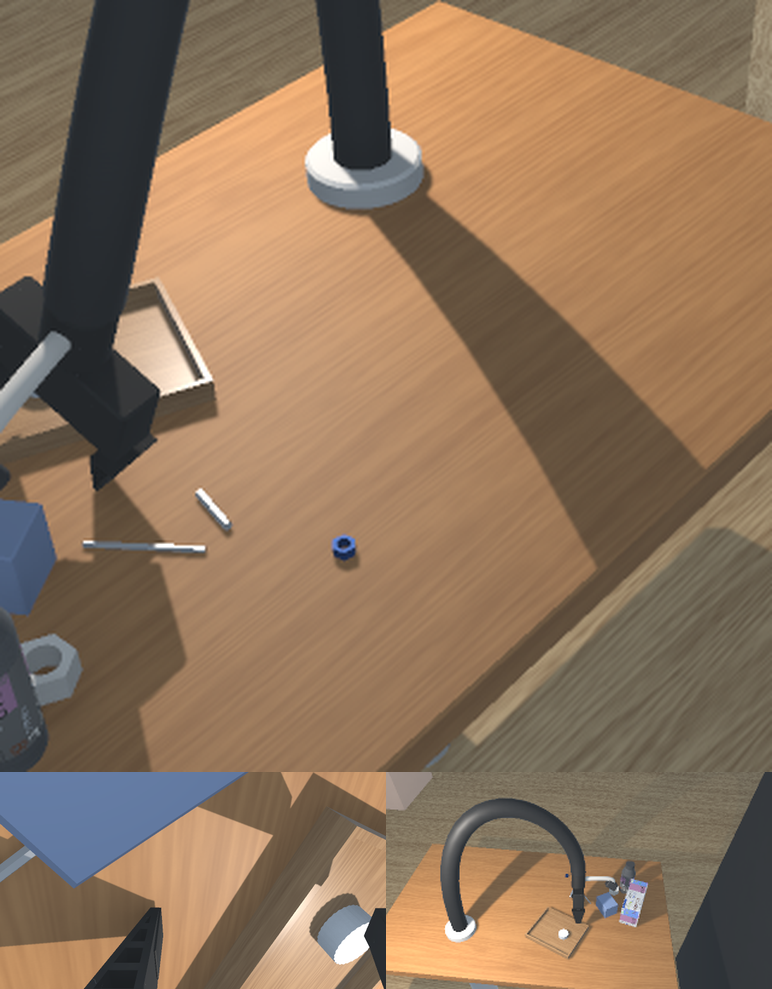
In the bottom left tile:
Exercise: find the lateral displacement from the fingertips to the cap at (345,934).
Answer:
right by 4.6 centimetres
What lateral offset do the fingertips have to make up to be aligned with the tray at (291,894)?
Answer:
right by 1.2 centimetres
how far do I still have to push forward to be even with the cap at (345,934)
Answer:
2.3 centimetres
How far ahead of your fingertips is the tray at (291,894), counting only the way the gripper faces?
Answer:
1.3 centimetres
